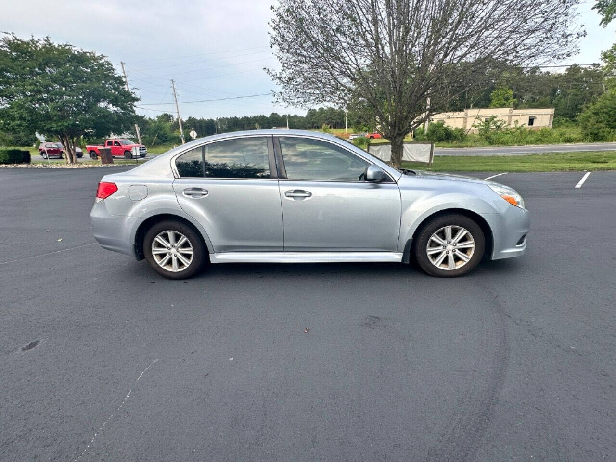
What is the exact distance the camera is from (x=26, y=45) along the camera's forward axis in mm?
22391

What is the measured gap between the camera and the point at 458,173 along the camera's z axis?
46.5ft

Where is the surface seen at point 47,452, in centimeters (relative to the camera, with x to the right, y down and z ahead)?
(-142, 120, 187)

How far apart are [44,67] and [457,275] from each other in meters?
28.8

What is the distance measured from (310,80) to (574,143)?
3231 cm

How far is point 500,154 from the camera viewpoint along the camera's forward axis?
25391 millimetres

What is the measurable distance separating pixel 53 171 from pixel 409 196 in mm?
23374

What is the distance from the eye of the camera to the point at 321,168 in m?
3.91

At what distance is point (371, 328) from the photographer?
299cm

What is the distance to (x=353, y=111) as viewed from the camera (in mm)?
15289

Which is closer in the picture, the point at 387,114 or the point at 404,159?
the point at 387,114

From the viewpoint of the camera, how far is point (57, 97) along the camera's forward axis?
22094mm

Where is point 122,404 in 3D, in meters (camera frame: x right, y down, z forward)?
(-1.19, 1.11, 2.20)

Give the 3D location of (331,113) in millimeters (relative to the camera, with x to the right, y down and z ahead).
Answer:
(1226, -6056, 17641)

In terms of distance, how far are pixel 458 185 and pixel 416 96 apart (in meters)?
11.3

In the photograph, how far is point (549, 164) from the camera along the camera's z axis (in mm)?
15977

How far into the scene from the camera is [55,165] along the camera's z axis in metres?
25.3

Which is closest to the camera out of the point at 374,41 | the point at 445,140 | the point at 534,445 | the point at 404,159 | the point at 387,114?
the point at 534,445

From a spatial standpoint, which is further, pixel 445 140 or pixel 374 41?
pixel 445 140

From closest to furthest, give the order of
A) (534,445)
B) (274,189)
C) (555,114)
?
1. (534,445)
2. (274,189)
3. (555,114)

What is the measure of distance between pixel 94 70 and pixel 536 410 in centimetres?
2984

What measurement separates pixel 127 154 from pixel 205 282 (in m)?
32.8

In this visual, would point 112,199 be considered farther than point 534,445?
Yes
